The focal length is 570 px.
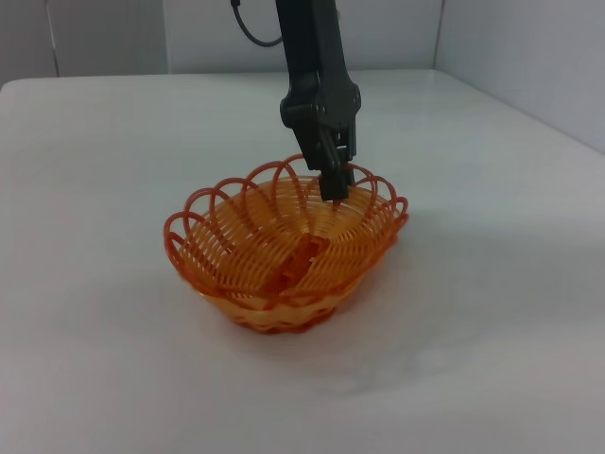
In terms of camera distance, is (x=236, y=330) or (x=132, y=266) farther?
(x=132, y=266)

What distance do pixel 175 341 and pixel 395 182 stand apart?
0.268 metres

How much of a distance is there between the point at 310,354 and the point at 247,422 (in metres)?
0.055

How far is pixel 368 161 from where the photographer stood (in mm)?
547

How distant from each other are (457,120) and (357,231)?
35.3cm

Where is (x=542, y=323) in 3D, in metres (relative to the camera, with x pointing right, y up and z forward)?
(0.136, -0.055, 0.337)

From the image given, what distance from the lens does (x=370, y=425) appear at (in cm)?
26.3

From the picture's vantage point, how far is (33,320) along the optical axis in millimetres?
318

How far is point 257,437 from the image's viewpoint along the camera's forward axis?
0.254 metres

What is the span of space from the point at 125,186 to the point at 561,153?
0.426m

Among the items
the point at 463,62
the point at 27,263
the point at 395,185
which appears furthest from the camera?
the point at 463,62

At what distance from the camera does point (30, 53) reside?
99.6 centimetres

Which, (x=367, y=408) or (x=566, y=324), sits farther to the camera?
(x=566, y=324)

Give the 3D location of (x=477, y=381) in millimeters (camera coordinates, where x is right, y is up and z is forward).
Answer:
(86, -77, 292)

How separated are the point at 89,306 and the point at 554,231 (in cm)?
33.3

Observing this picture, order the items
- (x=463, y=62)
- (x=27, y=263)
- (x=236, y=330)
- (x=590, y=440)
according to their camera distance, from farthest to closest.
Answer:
(x=463, y=62)
(x=27, y=263)
(x=236, y=330)
(x=590, y=440)

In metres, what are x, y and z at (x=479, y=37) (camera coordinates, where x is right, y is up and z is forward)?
(0.233, 0.261, 0.788)

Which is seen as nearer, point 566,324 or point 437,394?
point 437,394

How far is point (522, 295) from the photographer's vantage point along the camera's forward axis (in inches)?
14.19

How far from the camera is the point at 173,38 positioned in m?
0.791

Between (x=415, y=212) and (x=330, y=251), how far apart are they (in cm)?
11.9

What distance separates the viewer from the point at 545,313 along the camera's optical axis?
13.59 inches

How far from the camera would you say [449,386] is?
0.945 feet
